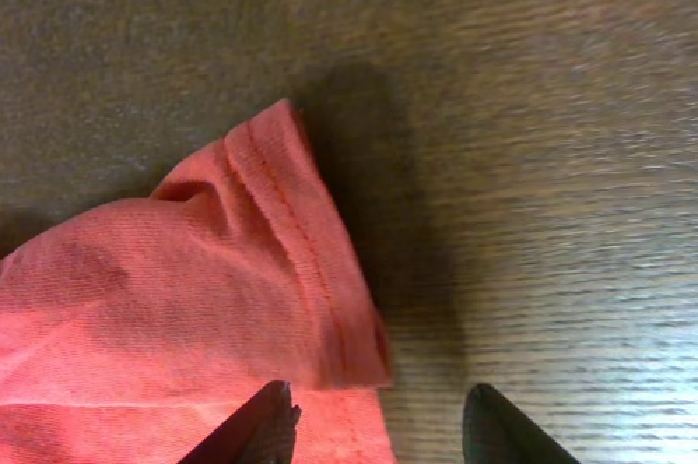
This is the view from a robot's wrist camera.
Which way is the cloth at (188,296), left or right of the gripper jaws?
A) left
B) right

A

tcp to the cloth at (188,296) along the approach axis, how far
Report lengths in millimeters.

21 mm

